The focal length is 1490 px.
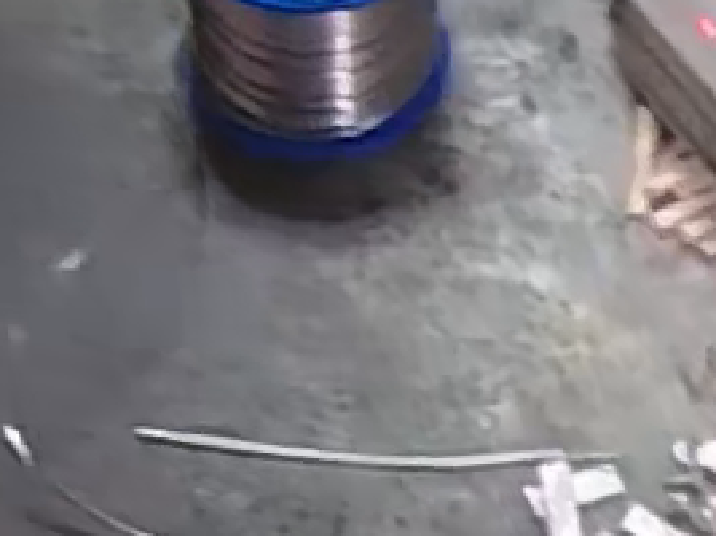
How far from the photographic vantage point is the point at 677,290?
1.144ft

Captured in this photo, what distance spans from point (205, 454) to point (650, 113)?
13.6cm

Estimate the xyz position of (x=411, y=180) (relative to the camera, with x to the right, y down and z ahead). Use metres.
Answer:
(0.013, -0.021, 0.360)

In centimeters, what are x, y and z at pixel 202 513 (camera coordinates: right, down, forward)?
(-3.3, 5.3, 32.5)

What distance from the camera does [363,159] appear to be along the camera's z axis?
0.36 metres

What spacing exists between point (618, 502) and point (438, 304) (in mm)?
62

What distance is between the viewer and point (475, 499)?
32.5 centimetres

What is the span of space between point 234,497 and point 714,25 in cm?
15.2

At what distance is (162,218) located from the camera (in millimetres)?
355

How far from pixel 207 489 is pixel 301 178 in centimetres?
7.9

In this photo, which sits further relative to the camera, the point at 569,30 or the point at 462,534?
the point at 569,30

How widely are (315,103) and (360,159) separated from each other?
0.02 m

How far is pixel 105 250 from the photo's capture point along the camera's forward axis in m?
0.35

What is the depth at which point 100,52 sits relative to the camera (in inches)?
14.85

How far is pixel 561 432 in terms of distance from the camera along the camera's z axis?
332 millimetres

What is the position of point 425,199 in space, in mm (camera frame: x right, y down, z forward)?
(16, -16, 359)

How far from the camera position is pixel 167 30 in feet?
1.25

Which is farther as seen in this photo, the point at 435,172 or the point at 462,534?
the point at 435,172

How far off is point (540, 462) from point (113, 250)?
0.357ft

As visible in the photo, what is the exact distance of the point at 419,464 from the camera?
12.92 inches
